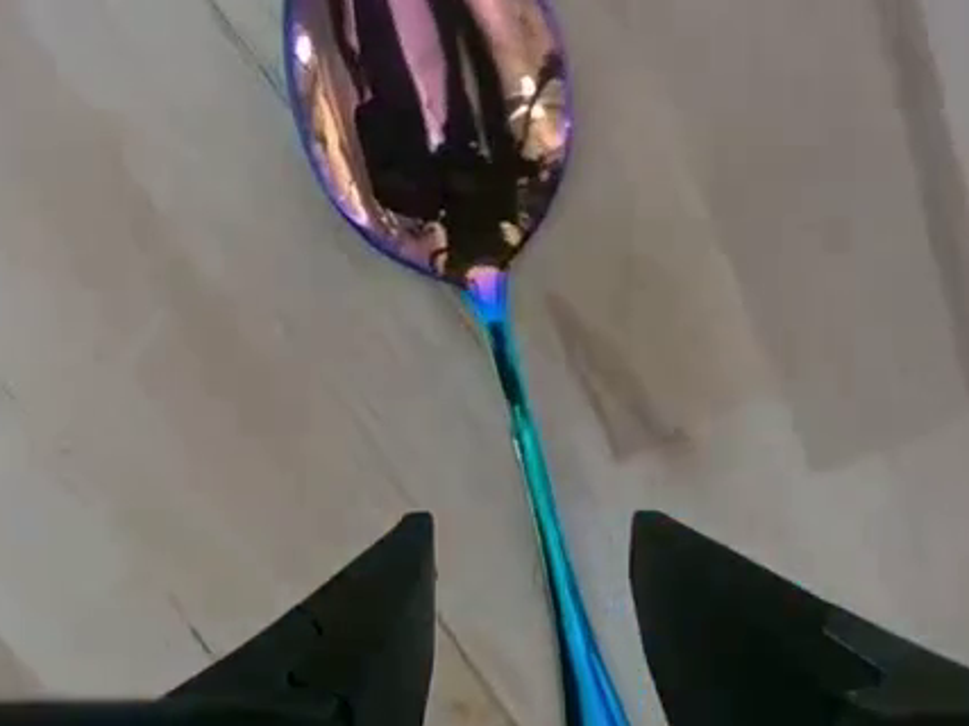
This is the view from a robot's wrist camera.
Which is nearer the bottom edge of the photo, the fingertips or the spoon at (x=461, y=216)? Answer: the fingertips
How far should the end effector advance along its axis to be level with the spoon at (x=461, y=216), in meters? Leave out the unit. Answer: 0.040
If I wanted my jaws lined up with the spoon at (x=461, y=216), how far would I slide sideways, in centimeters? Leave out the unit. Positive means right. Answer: -1.0
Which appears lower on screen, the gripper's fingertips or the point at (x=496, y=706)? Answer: the point at (x=496, y=706)
